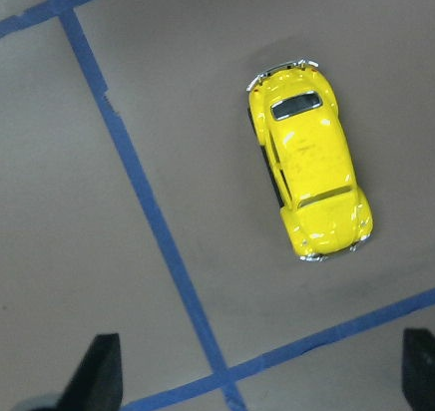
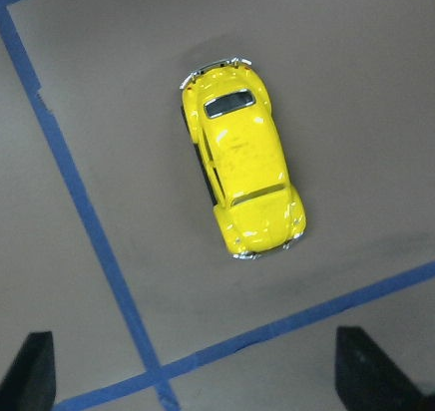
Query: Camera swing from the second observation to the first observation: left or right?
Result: left
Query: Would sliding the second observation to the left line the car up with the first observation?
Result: no
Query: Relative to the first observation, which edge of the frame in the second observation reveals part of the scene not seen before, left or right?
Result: right
